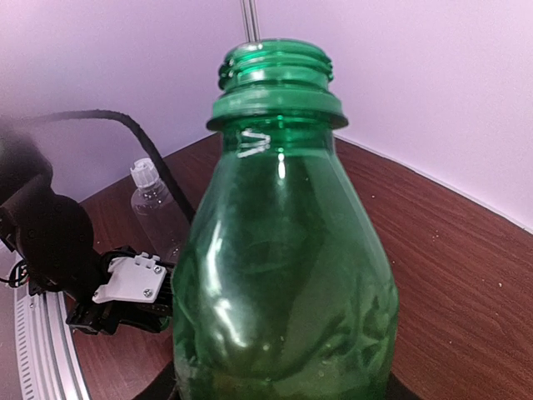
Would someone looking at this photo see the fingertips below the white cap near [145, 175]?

Yes.

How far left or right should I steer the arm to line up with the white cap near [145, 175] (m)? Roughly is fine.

Roughly 0.16 metres to the left.

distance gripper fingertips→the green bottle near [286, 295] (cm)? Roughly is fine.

5 centimetres.

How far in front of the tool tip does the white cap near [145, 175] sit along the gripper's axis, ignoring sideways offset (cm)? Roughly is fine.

Still 25 centimetres.

